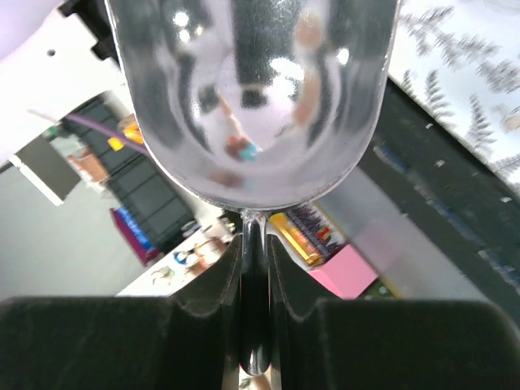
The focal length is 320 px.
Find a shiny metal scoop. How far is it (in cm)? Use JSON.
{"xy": [257, 93], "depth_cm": 9.3}
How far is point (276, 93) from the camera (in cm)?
9.4
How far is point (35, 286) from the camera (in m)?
2.325
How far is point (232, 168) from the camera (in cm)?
10.1
